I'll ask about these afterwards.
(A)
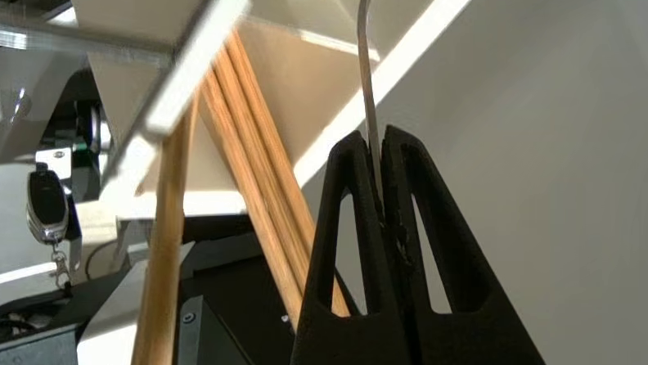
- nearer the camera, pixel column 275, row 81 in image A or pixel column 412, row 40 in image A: pixel column 412, row 40 in image A
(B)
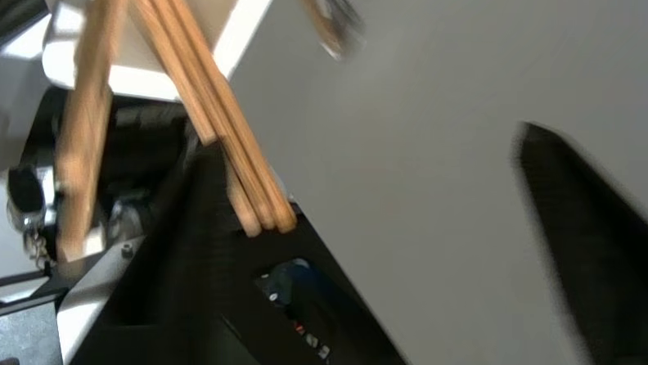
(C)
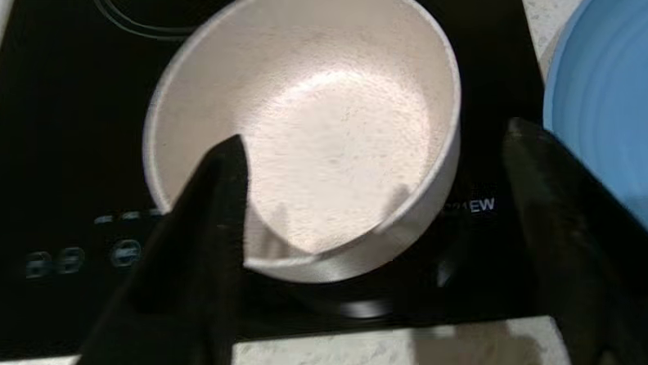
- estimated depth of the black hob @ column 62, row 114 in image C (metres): 0.304
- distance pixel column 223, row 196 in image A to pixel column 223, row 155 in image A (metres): 0.017
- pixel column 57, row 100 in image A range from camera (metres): 0.551
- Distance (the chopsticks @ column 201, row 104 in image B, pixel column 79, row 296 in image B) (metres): 0.260
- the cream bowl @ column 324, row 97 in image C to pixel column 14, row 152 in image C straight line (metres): 0.185
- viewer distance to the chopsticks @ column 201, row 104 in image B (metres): 0.236
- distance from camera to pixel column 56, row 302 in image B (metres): 0.414
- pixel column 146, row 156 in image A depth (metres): 0.168
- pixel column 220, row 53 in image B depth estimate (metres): 0.241
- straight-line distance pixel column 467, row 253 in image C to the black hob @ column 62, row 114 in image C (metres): 0.236
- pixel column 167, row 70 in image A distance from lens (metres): 0.150
